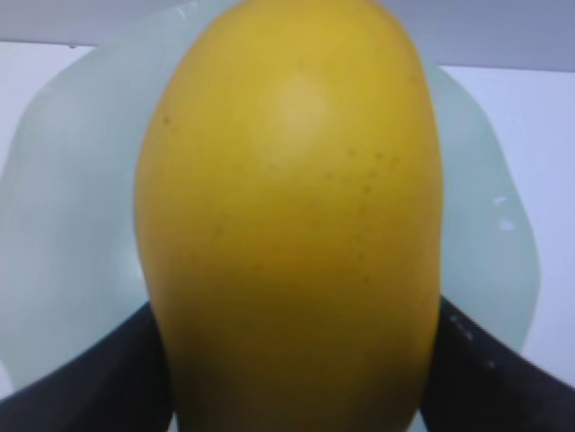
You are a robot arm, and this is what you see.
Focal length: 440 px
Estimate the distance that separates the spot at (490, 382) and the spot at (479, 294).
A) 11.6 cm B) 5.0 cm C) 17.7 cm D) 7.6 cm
A
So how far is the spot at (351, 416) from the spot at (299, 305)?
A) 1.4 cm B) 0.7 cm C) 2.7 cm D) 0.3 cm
C
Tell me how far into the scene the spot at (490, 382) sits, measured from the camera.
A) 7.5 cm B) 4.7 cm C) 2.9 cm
A
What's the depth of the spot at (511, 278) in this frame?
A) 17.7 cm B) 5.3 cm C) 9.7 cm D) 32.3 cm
A
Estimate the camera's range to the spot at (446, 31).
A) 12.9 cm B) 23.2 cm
B
